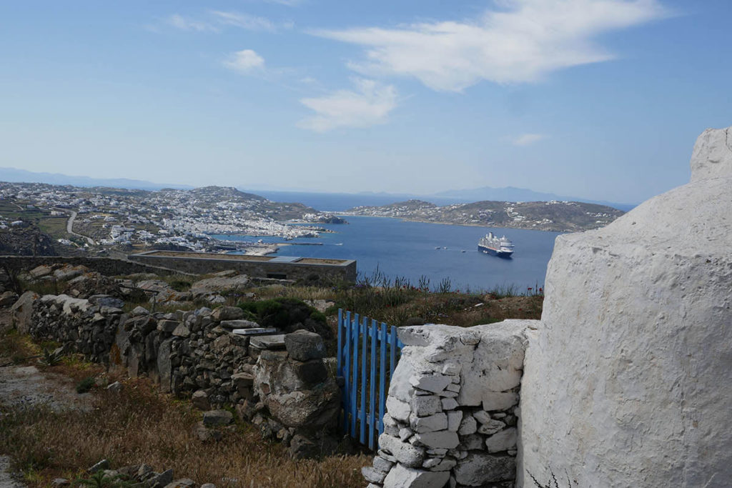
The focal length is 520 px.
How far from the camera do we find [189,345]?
796 centimetres

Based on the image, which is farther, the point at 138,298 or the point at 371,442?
the point at 138,298

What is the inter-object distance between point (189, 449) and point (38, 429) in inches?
70.8

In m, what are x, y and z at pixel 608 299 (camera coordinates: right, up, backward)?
(1.45, -0.33, -3.12)

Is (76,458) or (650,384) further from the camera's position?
(76,458)

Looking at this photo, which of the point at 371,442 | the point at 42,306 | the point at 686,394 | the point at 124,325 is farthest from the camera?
the point at 42,306

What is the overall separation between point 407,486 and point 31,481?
145 inches

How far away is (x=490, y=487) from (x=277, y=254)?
75.6 m

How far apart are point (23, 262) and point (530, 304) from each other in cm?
1872

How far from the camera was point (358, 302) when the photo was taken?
12078mm

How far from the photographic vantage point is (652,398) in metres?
2.95

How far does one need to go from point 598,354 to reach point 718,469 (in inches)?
32.0

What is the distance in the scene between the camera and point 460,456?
14.0ft

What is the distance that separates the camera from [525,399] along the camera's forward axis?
4105 millimetres

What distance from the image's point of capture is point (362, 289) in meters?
13.6

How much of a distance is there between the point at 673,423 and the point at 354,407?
4.02 m

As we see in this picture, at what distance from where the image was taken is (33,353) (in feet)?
34.1

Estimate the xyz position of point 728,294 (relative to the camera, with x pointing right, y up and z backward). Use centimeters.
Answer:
(191, -27, -276)

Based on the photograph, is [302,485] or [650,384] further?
[302,485]

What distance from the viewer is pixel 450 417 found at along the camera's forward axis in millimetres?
4207

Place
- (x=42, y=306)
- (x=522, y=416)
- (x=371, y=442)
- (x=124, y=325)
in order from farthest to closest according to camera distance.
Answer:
(x=42, y=306)
(x=124, y=325)
(x=371, y=442)
(x=522, y=416)

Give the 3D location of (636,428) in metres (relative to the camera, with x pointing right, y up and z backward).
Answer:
(1.55, -1.06, -3.01)

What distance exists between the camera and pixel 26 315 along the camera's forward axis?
12094 mm
